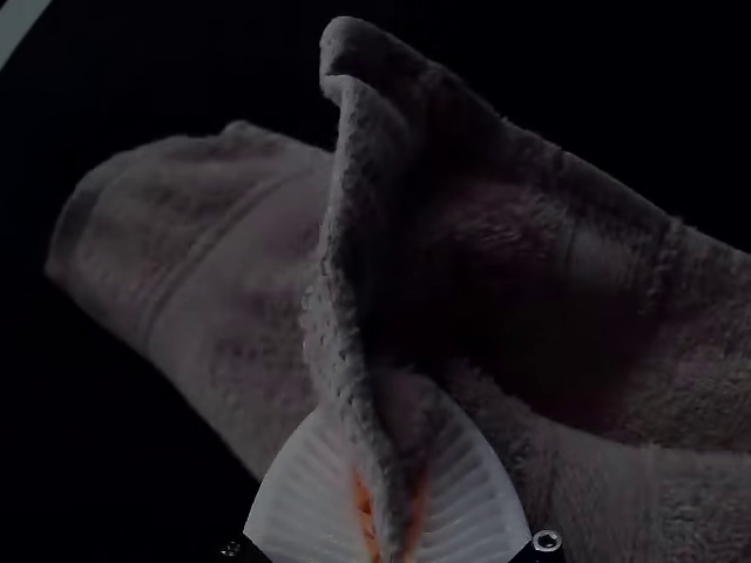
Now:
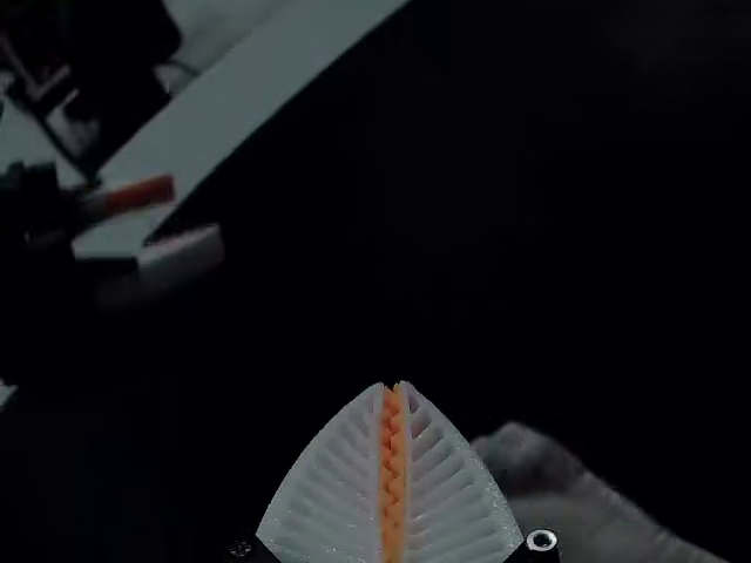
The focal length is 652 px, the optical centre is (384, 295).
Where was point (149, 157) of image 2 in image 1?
out of view
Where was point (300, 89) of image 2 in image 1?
out of view
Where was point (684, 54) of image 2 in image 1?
out of view
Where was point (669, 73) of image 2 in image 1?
out of view
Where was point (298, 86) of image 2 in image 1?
out of view
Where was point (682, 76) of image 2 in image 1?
out of view
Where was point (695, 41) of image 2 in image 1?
out of view
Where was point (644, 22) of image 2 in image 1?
out of view
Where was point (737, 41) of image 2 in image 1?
out of view
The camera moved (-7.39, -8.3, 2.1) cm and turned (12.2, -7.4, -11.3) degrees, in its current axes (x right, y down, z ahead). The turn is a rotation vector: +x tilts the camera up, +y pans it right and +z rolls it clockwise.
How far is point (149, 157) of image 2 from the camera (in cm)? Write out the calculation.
Same point in image 1: out of view, so can't triangulate
Depth ≈ 59.8 cm
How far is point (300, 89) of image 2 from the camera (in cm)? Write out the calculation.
Same point in image 1: out of view, so can't triangulate
Depth ≈ 55.6 cm
